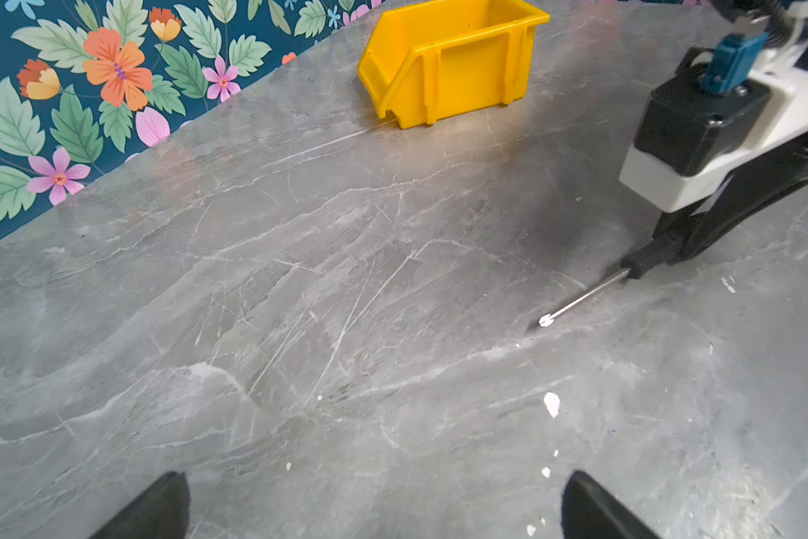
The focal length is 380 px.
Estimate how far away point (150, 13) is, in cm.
46.1
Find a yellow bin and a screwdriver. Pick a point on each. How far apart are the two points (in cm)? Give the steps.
Yellow bin: at (467, 68), depth ≈ 39.5 cm
Screwdriver: at (585, 294), depth ≈ 25.9 cm
Gap across the image ≈ 21.9 cm
Depth gap = 39.5 − 25.9 = 13.6 cm
Straight-line distance = √(gap across the image² + depth gap²) = √(21.9² + 13.6²) = 25.8 cm
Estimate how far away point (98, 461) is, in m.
0.230
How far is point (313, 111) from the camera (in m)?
0.503
